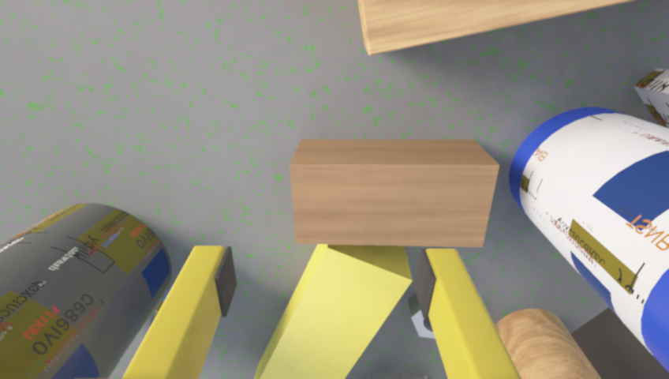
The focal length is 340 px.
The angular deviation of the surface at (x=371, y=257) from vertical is 0°.
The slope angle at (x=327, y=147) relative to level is 90°.
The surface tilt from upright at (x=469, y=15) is 90°.
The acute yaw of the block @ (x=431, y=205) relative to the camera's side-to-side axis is 1°.
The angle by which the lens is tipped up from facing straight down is 26°.
